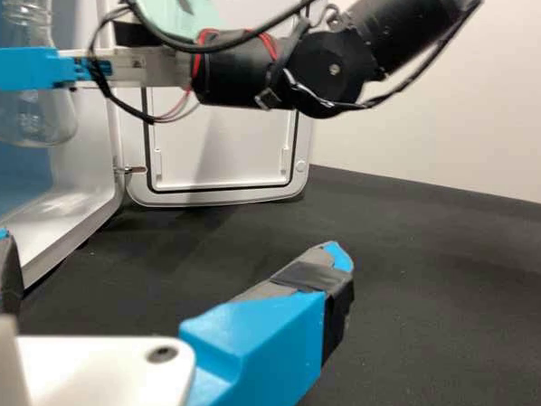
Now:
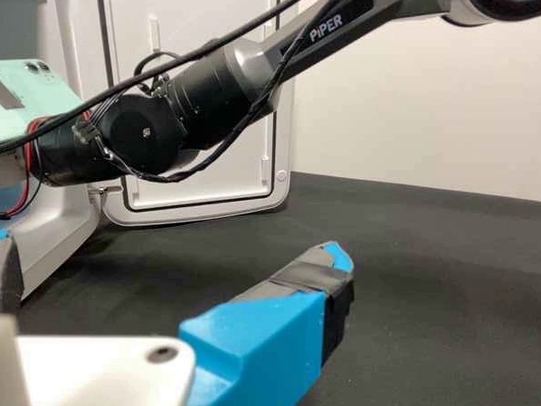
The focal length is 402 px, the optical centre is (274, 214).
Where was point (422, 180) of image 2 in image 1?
[438, 179]
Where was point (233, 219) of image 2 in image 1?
[251, 206]
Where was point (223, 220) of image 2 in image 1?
[240, 206]
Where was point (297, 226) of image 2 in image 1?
[313, 217]
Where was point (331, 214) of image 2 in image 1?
[347, 207]
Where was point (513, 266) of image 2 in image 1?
[526, 268]
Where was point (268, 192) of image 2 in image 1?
[286, 181]
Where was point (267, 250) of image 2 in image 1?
[283, 238]
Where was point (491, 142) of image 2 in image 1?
[511, 144]
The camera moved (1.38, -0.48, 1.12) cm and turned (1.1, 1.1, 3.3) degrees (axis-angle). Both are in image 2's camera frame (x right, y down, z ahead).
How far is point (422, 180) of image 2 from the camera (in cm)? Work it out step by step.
Match in image 1: (438, 179)
Lens distortion: small
Without the rotation = (438, 179) rotated by (-1.1, -1.1, -3.3) degrees = (427, 178)
Parallax in x = 427 - 422 = 5 px, too small to triangulate
Depth ~ 76.0 cm
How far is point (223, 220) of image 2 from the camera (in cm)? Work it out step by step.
Match in image 1: (240, 206)
Lens distortion: small
Without the rotation = (240, 206) rotated by (-1.1, -1.1, -3.3) degrees = (232, 216)
Parallax in x = 232 - 223 = 9 px, too small to triangulate
Depth ~ 59.8 cm
